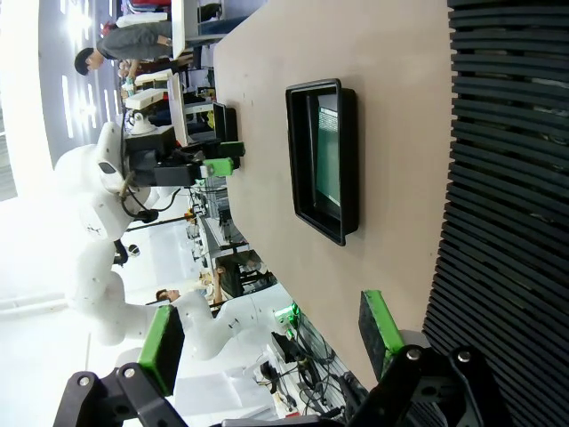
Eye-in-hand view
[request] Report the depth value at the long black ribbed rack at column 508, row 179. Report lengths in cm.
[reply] roughly 17.4 centimetres
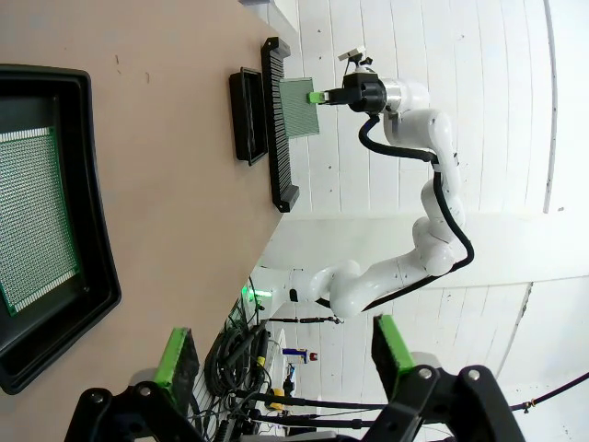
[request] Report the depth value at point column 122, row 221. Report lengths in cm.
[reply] roughly 29.6 centimetres
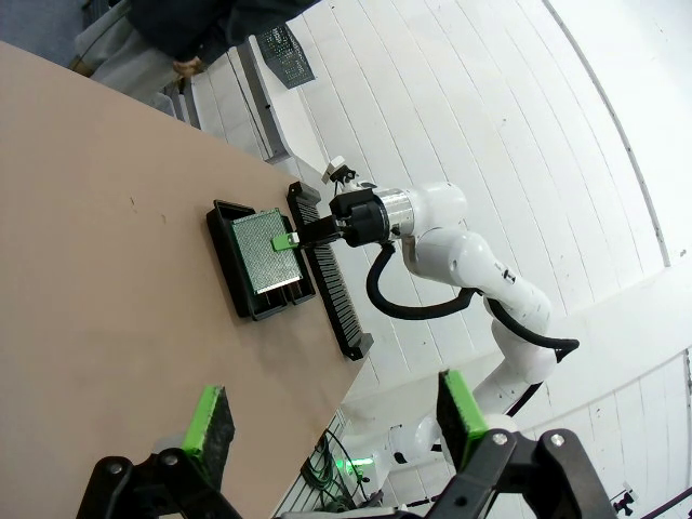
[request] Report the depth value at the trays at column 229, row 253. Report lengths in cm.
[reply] roughly 55.5 centimetres
